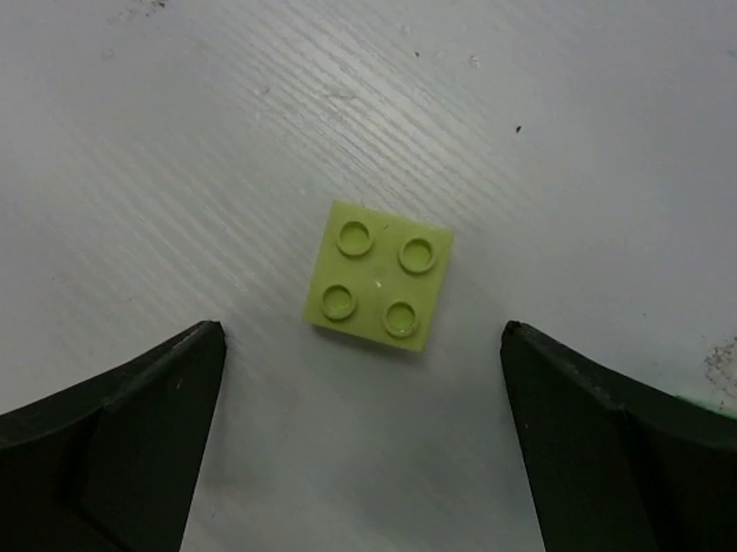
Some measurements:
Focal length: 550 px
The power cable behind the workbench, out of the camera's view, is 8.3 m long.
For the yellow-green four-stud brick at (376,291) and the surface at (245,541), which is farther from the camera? the surface at (245,541)
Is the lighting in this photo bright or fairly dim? The lighting is fairly dim, with a soft sheen on part of the surface.
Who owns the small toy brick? Can't tell from the photo.
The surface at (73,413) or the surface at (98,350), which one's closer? the surface at (73,413)
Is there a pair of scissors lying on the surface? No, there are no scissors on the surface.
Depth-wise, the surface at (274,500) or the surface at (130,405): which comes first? the surface at (130,405)
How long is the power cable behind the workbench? The power cable behind the workbench is 8.3 m long.
